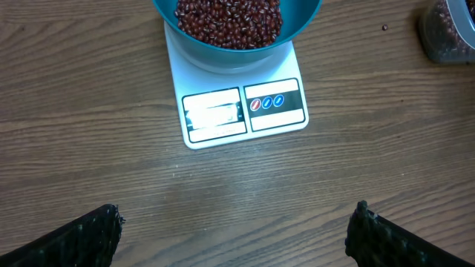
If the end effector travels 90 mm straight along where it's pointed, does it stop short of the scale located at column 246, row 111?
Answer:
yes
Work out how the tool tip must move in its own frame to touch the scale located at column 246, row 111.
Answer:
right: 9 mm, down: 30 mm, forward: 198 mm
